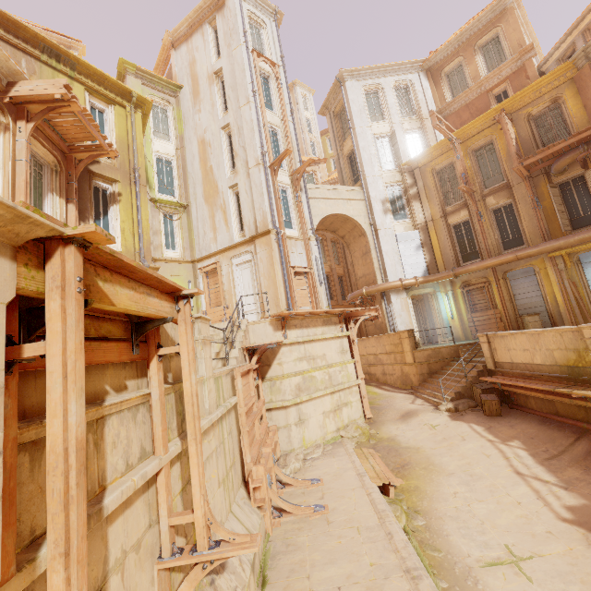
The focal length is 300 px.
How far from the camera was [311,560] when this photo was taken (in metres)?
5.32

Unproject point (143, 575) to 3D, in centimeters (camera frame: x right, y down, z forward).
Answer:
(-135, 250, 263)

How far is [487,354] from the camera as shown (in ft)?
41.0

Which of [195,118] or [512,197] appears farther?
[195,118]

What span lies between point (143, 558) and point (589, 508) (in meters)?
9.02

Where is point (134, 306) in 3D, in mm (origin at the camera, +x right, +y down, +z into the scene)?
(-1326, 87, 2432)

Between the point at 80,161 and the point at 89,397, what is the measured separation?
42.5 feet

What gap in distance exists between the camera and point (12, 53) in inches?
415

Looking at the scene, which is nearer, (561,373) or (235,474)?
(235,474)

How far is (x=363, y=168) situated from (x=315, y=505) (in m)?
19.7

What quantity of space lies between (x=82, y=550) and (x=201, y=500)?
177 cm

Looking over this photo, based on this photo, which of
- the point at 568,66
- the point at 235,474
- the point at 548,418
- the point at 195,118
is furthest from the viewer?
the point at 195,118

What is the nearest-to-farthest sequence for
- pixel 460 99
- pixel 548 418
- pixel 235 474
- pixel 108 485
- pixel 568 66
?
pixel 108 485
pixel 235 474
pixel 548 418
pixel 568 66
pixel 460 99

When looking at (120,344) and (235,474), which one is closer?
(120,344)

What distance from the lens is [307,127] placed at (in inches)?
1741

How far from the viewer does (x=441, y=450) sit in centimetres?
978

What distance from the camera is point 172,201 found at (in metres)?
17.4

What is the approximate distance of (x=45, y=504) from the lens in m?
1.80

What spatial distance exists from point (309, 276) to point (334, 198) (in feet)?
21.8

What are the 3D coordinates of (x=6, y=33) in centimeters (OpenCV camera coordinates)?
(-1016, -918, 1037)

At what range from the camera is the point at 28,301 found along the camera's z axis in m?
1.84

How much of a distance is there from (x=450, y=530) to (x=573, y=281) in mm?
13895

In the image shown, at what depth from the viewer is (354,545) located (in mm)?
5551
